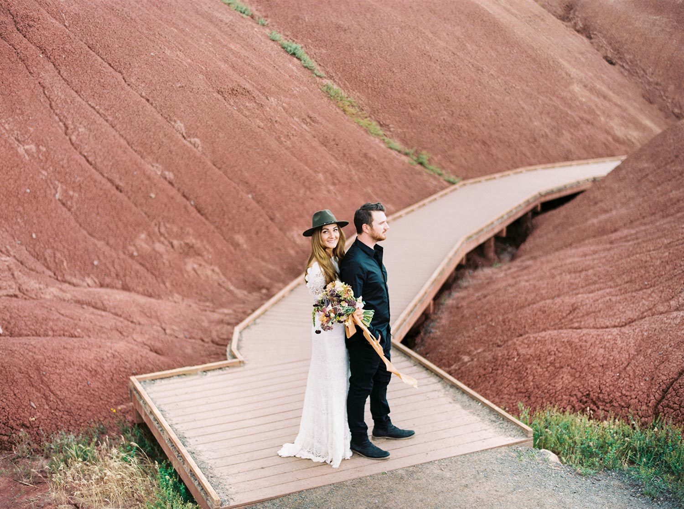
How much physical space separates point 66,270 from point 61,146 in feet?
10.1

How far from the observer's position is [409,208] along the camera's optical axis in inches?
624

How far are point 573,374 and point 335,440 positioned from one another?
3598 mm

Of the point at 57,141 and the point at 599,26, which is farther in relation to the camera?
the point at 599,26

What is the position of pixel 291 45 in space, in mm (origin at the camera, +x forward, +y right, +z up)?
(21844, -1688, 6995)

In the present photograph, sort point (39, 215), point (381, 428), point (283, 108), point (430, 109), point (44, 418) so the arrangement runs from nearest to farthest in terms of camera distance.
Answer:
point (381, 428), point (44, 418), point (39, 215), point (283, 108), point (430, 109)

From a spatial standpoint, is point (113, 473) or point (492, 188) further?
point (492, 188)

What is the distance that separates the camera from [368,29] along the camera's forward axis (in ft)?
79.8

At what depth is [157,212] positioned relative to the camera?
12703 millimetres

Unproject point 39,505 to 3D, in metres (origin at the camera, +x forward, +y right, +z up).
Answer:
(6.20, -2.87, -2.39)

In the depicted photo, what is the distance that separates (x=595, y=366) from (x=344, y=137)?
39.7 feet

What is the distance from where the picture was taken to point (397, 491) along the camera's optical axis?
5340 millimetres

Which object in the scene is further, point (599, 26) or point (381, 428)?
point (599, 26)

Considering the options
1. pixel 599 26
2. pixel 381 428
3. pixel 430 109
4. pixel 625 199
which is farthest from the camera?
pixel 599 26

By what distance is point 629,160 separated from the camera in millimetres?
14836

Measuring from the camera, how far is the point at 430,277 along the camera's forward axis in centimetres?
1099

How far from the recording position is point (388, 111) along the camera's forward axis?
71.5 ft

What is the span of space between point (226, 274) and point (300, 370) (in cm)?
529

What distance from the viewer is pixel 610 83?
95.9 ft

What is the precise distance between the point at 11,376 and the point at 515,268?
350 inches

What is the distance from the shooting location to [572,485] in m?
5.50

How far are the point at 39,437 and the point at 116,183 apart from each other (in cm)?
641

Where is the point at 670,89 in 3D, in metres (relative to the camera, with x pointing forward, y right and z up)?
(29.89, 15.04, 7.54)
